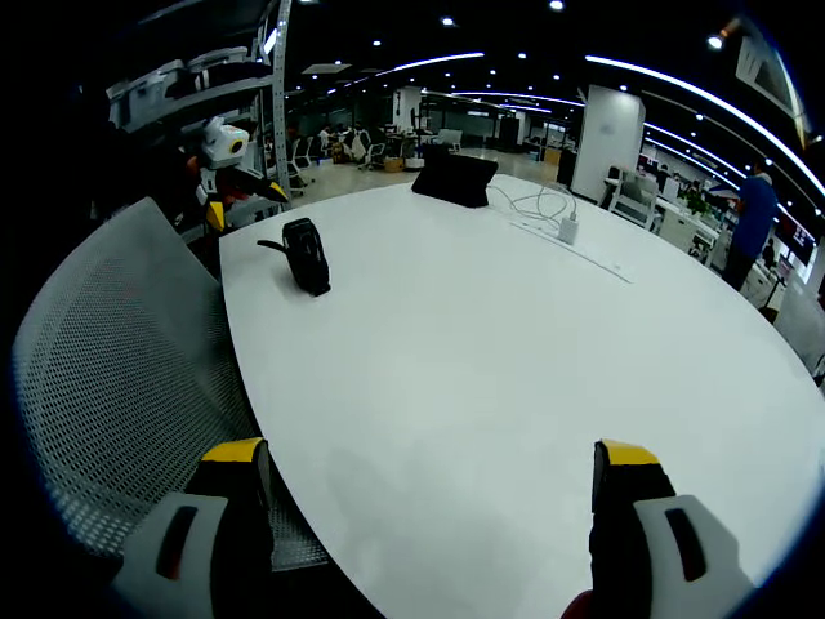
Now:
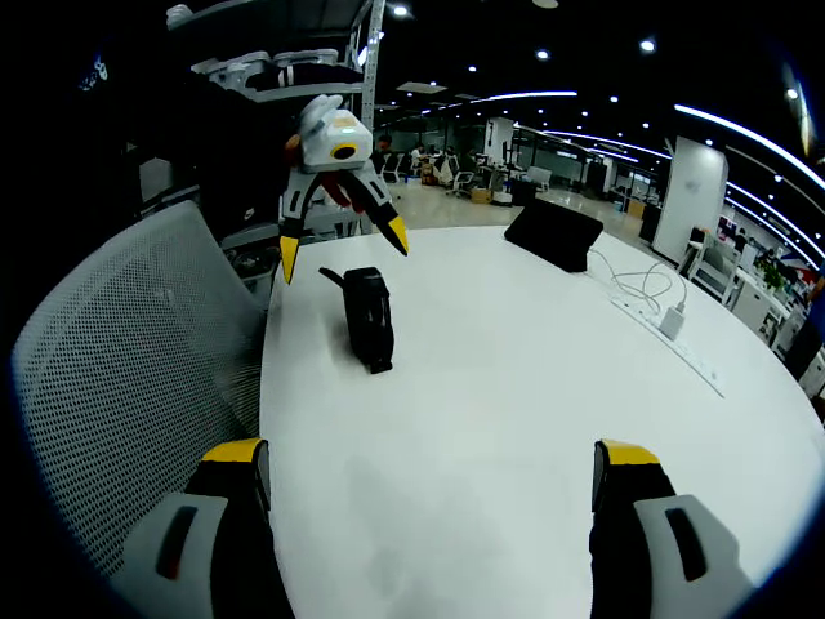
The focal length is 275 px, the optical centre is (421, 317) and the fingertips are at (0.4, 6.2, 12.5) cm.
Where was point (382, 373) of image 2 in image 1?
[321, 296]
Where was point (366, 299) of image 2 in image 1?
[303, 239]
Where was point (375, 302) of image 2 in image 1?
[310, 238]
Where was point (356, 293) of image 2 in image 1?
[294, 238]
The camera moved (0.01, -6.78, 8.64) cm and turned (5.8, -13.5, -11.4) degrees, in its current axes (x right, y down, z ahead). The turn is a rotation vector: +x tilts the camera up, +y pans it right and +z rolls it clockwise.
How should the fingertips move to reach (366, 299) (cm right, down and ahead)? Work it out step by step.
Same point in image 1: (303, 239)
Lens distortion: too large to triangulate
Depth ≈ 26.6 cm
Right of the camera = (x - centre x) * depth / focal length = (366 - 421) * 26.6 / 275 = -5.3 cm
Down from the camera = (y - centre y) * depth / focal length = (299 - 317) * 26.6 / 275 = -1.7 cm
From the fingertips = (right, down, depth) - fingertips = (-5.3, -1.7, 26.6) - (0.4, 6.2, 12.5) = (-5.7, -7.9, 14.1) cm
Between the fingers? no
